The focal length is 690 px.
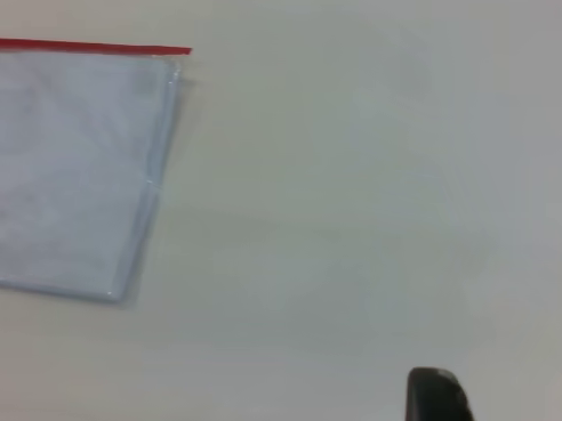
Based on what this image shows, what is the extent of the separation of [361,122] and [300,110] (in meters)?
0.055

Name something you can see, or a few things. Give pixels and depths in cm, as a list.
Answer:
- bag (34, 163): 56.6 cm

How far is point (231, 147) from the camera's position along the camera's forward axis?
0.592m

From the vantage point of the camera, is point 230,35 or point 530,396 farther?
point 230,35

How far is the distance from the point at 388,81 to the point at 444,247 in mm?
177

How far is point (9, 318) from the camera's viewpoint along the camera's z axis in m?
0.496

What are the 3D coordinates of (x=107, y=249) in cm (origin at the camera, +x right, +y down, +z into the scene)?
(-13.2, 3.0, 53.0)

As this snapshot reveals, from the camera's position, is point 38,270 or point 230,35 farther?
point 230,35

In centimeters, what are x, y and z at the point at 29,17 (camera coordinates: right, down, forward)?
(-23.4, -18.0, 65.6)

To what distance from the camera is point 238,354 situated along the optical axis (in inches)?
19.40

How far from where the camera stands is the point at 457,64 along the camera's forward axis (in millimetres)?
663

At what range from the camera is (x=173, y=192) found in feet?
1.846

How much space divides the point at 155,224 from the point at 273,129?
136mm

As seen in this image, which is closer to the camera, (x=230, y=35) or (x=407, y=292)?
(x=407, y=292)

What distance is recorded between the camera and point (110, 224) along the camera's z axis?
1.777 ft

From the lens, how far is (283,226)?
55.3cm

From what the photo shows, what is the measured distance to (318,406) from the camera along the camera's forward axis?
476mm
